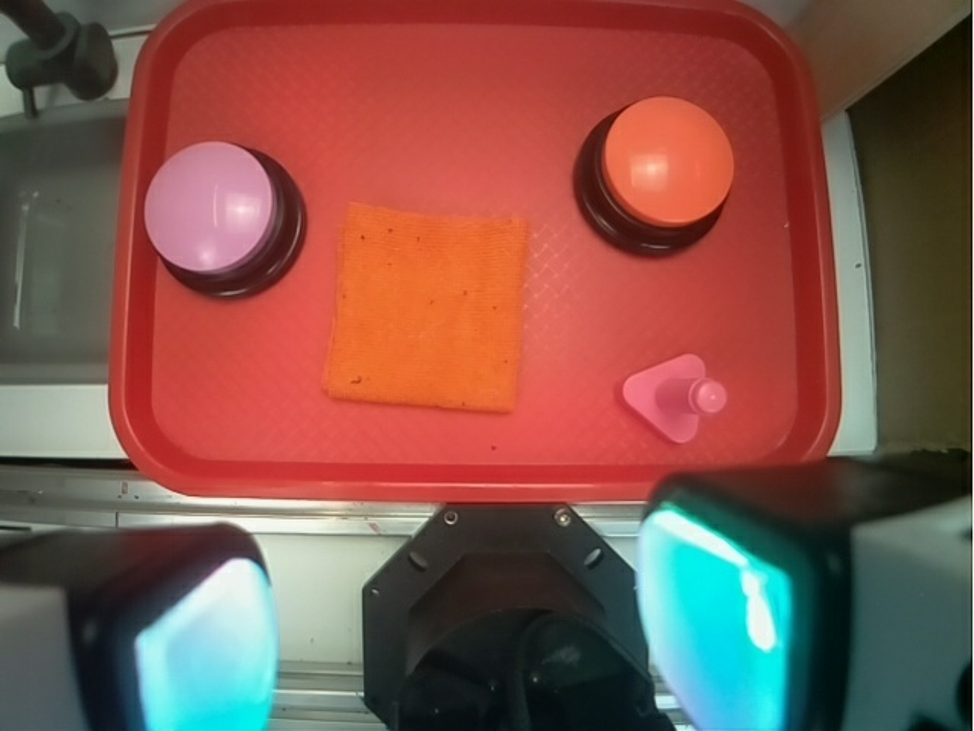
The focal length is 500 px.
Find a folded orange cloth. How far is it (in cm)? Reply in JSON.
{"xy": [429, 306], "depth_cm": 27.0}
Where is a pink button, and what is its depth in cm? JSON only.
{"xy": [212, 206], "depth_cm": 25.2}
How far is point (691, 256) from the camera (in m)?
0.287
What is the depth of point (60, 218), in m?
0.294
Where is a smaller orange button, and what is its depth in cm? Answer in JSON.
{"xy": [664, 160], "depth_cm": 25.4}
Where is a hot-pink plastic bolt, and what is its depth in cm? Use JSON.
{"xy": [677, 398], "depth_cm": 26.6}
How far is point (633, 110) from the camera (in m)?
0.255
